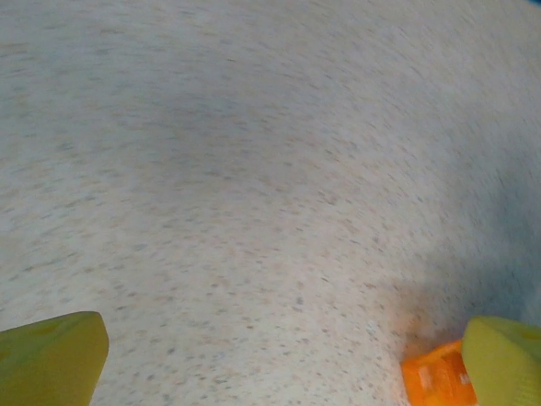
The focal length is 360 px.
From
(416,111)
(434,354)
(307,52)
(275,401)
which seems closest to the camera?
(275,401)

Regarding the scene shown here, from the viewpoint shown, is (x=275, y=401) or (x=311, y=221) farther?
(x=311, y=221)

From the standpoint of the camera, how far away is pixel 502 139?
0.376 m

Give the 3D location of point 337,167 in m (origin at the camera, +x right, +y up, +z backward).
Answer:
(0.057, 0.031, -0.303)

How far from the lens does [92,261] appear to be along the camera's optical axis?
0.231 metres

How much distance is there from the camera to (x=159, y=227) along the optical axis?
0.248m

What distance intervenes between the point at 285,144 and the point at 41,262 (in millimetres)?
190

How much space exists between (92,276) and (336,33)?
0.963ft

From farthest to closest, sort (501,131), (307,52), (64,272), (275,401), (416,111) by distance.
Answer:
1. (501,131)
2. (416,111)
3. (307,52)
4. (275,401)
5. (64,272)

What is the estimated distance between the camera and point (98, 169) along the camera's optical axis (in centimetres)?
24.5

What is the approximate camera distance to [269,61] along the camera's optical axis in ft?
1.007

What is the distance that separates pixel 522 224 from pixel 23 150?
438 millimetres

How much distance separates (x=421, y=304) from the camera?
0.299m

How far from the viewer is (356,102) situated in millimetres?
326

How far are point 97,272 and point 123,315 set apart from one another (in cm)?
3.2

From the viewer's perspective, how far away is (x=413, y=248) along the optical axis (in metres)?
0.309

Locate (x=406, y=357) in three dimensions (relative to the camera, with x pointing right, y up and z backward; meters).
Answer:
(0.109, -0.124, -0.283)

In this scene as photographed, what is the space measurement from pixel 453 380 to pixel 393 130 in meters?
0.214

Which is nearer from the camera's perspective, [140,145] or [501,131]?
[140,145]

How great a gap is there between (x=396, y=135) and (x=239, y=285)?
0.655ft

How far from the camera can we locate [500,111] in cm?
38.5

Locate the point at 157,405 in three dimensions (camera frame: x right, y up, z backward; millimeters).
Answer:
(-70, -126, -223)

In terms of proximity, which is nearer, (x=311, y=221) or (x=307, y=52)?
(x=311, y=221)
